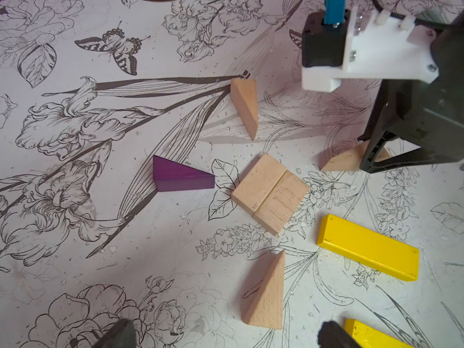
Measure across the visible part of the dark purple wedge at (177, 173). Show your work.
Physical size ≈ 5.4 cm
Edges: (152, 173), (210, 173)
Size in the image = 210 − 152 = 58 px
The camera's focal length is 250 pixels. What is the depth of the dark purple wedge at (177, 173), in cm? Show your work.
Depth = focal length × physical size / size in the image = 250 × 5.4 / 58 = 23.3 cm
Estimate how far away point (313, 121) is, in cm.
30.3
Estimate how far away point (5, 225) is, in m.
0.236
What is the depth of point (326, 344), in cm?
9.0
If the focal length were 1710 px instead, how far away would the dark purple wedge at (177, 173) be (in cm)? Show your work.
Depth = focal length × physical size / size in the image = 1710 × 5.4 / 58 = 159.2 cm
